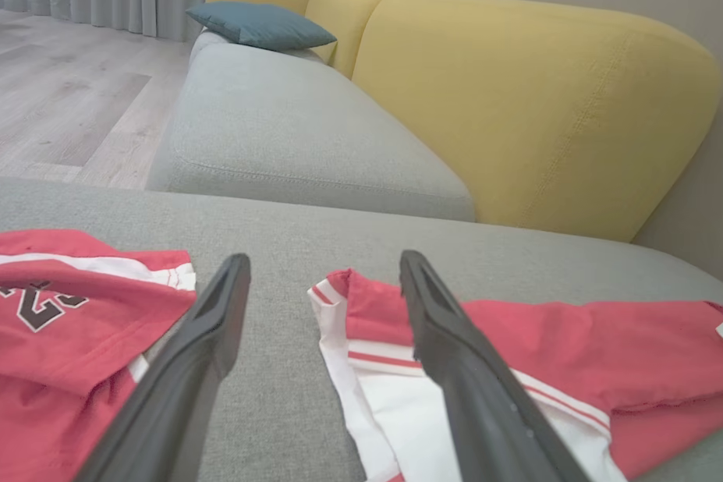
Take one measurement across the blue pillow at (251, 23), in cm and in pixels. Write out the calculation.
Physical size ≈ 64.5 cm
Opposite edges: (187, 10), (335, 40)
Apparent size = √((335 - 187)² + (40 - 10)²) = 151 px
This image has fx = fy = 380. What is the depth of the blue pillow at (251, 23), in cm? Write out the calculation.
Depth = focal length · physical size / apparent size = 380 · 64.5 / 151 = 162.3 cm
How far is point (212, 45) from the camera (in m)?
1.334
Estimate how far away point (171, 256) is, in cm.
27.4
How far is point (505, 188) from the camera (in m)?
0.688
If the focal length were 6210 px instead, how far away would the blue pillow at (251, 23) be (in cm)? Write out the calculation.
Depth = focal length · physical size / apparent size = 6210 · 64.5 / 151 = 2652.6 cm
